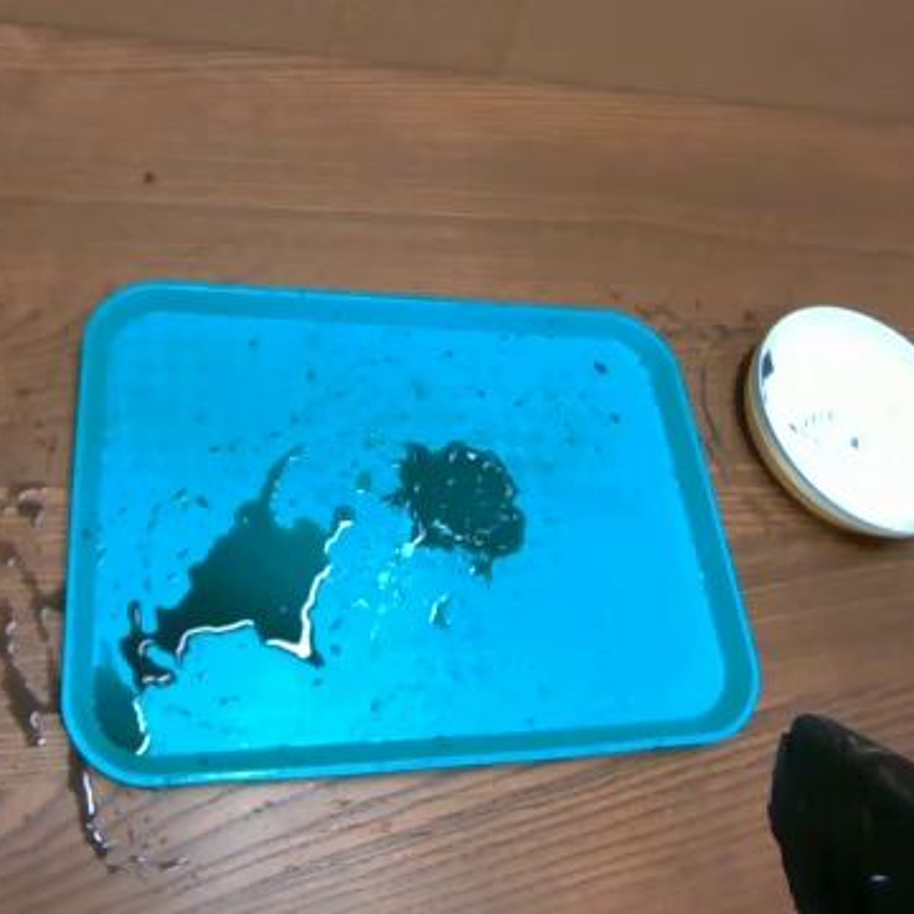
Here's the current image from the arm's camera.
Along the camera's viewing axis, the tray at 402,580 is 50 centimeters out.
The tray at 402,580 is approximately 41 centimeters in width.
